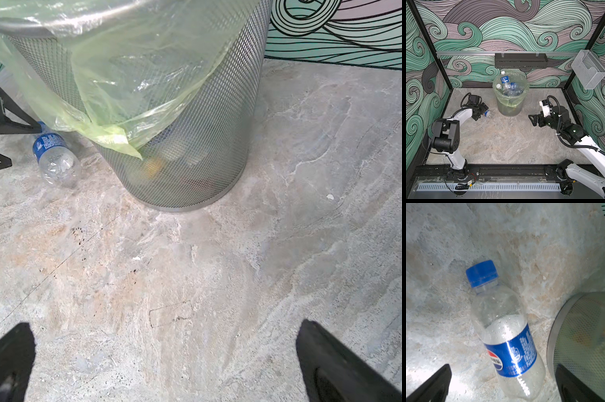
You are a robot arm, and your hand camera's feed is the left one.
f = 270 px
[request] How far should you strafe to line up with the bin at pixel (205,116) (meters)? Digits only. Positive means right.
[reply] 0.040
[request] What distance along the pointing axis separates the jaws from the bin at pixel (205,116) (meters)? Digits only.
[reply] 0.174
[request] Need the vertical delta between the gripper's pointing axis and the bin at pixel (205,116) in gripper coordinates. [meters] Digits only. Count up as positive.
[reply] 0.032
